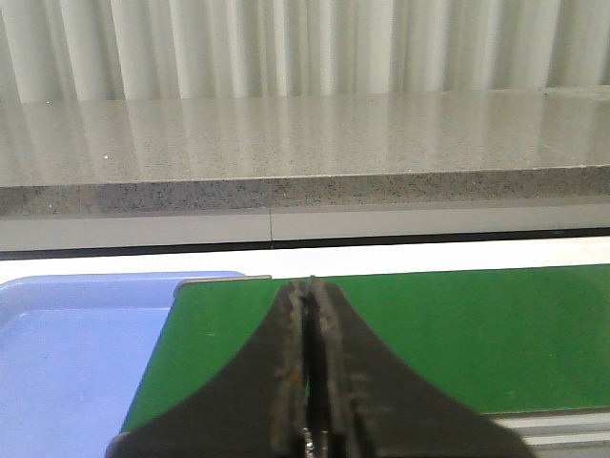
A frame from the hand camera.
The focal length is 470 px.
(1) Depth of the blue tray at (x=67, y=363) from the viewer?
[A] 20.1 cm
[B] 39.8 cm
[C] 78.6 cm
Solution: B
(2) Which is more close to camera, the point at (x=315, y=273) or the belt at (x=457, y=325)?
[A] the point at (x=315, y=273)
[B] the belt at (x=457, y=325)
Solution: B
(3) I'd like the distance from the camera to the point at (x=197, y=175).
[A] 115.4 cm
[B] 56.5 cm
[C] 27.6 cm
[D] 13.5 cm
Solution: B
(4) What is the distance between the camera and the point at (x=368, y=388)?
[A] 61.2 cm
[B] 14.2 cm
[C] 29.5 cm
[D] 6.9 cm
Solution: D
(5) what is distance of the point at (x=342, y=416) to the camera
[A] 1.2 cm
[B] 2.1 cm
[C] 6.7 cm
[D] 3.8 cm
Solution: C
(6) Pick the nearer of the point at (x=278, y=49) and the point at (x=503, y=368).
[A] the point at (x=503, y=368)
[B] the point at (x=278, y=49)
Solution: A
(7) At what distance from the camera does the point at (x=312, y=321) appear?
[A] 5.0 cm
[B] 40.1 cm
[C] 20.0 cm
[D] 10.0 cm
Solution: D
